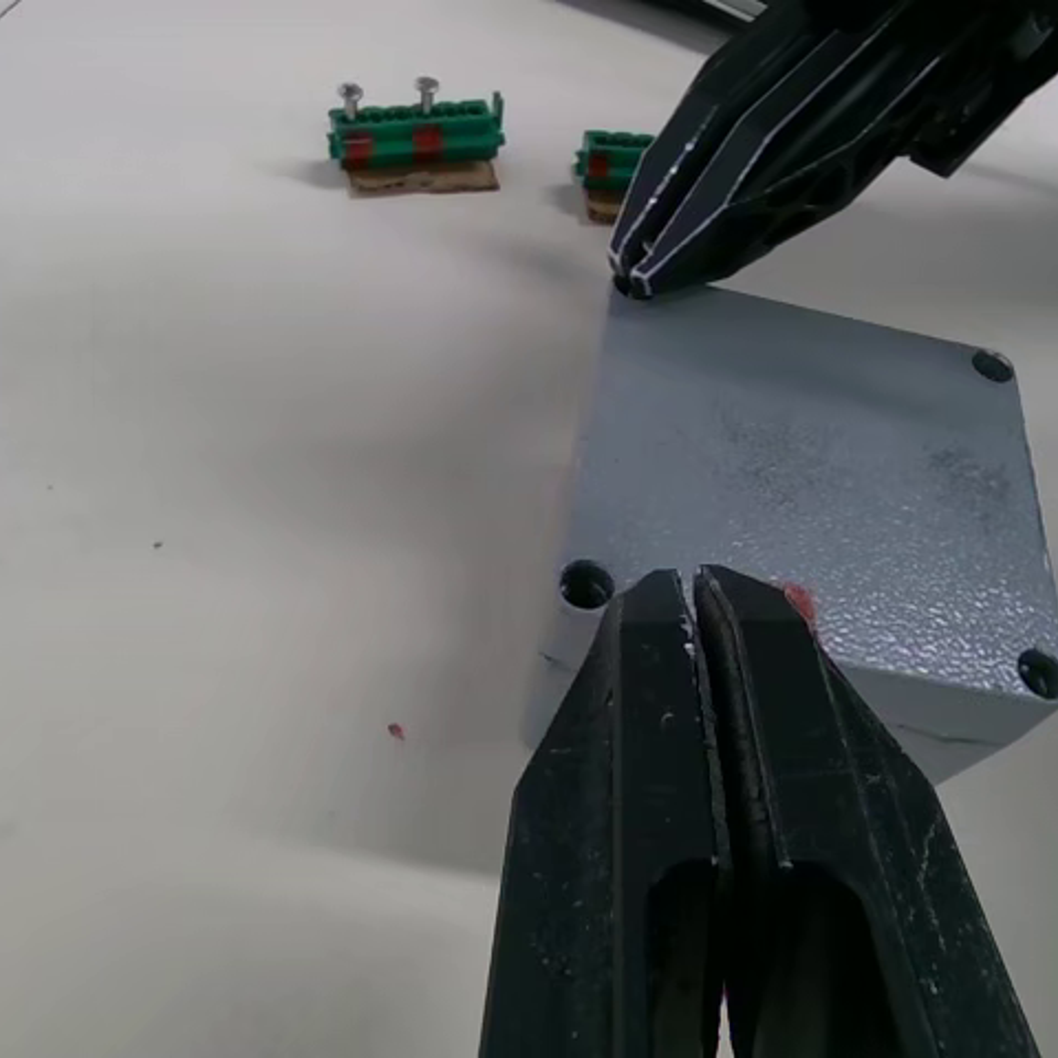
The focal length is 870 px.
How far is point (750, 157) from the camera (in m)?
0.142
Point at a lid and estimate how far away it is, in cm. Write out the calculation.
Position in the image: (827, 497)
Edges: (571, 471), (1055, 587)
Apparent size = √((1055 - 571)² + (587 - 471)²) = 498 px
True size ≈ 7.4 cm
Distance = focal length · true size / apparent size = 870 · 7.4 / 498 = 12.9 cm
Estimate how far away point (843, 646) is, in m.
0.116
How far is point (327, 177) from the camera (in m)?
0.245
